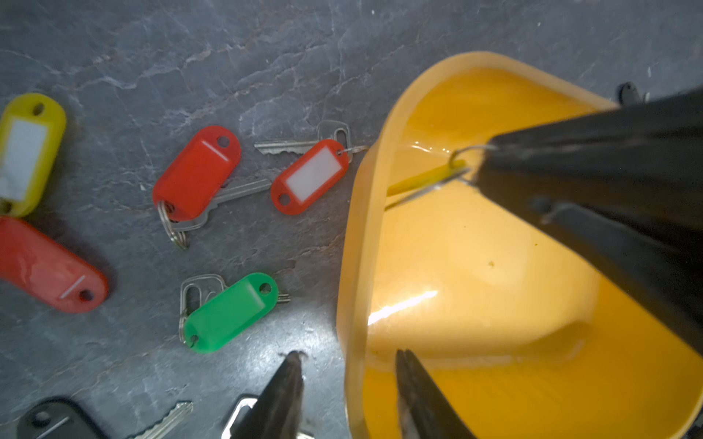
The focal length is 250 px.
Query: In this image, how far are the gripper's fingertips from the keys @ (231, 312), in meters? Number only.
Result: 0.068
